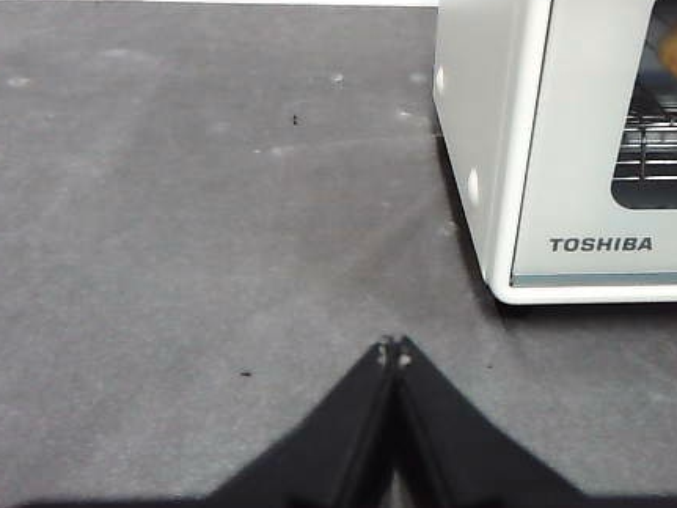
What is the depth value of the surface at (330, 447) (cm)? Leave out the unit. -> 9.0
How far does the camera sit from the surface at (220, 2) (cm)? Leave out the unit. -> 71.6
Estimate the distance between the camera and the surface at (542, 106). Give it in cm. Leave out the unit. -> 23.9
